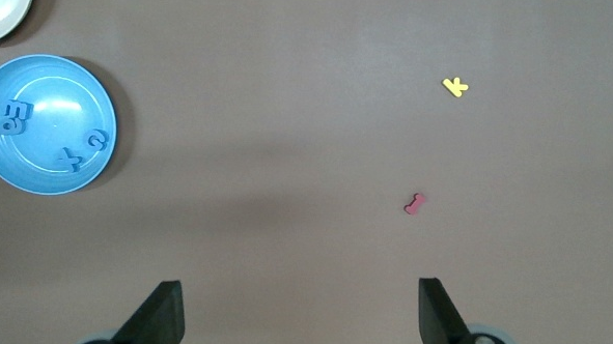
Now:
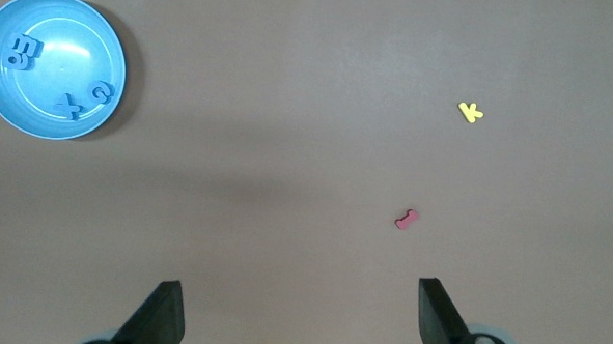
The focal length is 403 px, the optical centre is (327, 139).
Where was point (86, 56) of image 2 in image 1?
[76, 108]
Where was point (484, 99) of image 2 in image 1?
[467, 72]
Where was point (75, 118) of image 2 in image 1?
[76, 170]
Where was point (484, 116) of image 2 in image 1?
[470, 88]
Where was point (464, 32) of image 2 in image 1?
[432, 11]
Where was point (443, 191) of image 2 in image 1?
[445, 169]
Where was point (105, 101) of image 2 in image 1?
[101, 147]
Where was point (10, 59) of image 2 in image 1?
[5, 126]
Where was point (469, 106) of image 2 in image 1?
[453, 81]
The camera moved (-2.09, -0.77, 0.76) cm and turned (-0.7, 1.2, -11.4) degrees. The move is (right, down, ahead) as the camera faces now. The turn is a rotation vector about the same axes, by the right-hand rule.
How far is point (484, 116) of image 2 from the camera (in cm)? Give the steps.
Match in image 1: (470, 88)
Lens distortion: small
Without the rotation = (470, 88) rotated by (0.7, -1.2, 11.4) degrees = (468, 112)
Disparity in x = 468 - 484 = -16 px
Pixels from centre = 468 - 327 = 141 px
Depth = (focal length · move right - pixels from centre · move ahead) / disparity = (403 · (-2.09) - 141 · 0.76) / (-16) = (-842.27 - 107.16) / (-16) = -949.43 / (-16) = 59.3 cm
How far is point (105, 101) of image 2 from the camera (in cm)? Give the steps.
Match in image 1: (101, 147)
Lens distortion: small
Without the rotation = (101, 147) rotated by (0.7, -1.2, 11.4) degrees = (93, 96)
Disparity in x = 93 - 105 = -12 px
Pixels from centre = 93 - 327 = -234 px
Depth = (focal length · move right - pixels from centre · move ahead) / disparity = (403 · (-2.09) - (-234) · 0.76) / (-12) = (-842.27 - (-177.84)) / (-12) = -664.43 / (-12) = 55.4 cm
